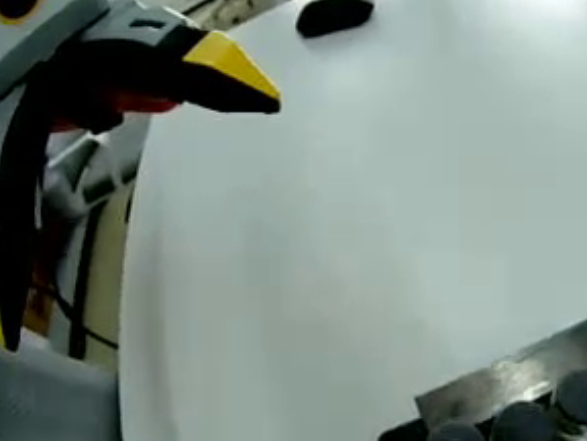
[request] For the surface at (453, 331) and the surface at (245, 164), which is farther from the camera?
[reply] The surface at (245, 164)
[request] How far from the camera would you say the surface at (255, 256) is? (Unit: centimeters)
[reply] Around 29.7 cm
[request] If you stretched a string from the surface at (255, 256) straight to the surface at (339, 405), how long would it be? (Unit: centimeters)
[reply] Around 12.4 cm
